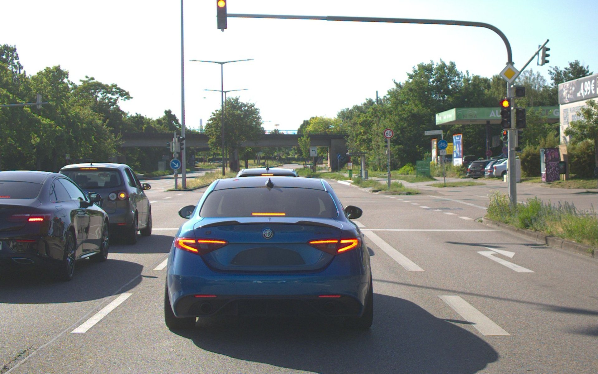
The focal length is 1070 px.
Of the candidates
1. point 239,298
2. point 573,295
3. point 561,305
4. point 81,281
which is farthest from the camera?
point 81,281

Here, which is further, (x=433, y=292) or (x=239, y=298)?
(x=433, y=292)

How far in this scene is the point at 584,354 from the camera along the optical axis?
893 cm

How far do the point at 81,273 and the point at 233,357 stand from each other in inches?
240

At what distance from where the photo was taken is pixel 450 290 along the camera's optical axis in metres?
13.4

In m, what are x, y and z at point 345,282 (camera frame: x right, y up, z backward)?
(0.41, -0.84, -9.02)

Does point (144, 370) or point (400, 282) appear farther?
point (400, 282)

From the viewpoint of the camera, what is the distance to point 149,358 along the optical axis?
8.55m

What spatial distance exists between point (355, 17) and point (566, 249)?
11.3 meters

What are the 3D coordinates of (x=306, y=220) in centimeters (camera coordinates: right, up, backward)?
(8, -33, -933)

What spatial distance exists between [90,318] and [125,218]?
958cm

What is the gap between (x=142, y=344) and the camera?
9160mm

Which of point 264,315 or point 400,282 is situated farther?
point 400,282

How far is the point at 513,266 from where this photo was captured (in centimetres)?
1673

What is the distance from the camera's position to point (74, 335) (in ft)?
31.6

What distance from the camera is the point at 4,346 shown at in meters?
9.05

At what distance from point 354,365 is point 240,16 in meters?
21.7

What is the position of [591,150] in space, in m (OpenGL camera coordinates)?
(16.24, 1.81, -58.87)

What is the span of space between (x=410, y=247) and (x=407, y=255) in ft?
4.54

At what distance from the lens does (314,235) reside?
356 inches

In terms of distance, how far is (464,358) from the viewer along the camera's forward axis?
857cm

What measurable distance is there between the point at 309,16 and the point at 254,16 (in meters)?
1.49

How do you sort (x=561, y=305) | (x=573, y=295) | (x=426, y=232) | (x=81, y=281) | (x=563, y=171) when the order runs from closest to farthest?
(x=561, y=305), (x=573, y=295), (x=81, y=281), (x=426, y=232), (x=563, y=171)
